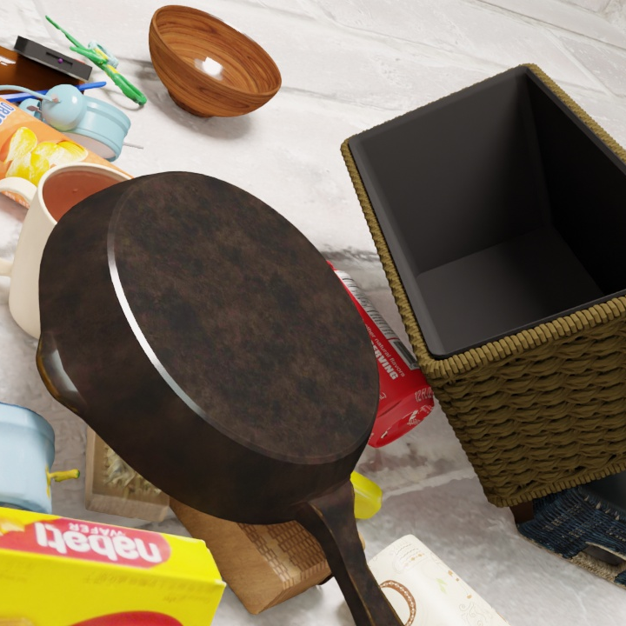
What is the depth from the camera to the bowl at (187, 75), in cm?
83.4
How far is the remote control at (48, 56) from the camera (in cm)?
71.0
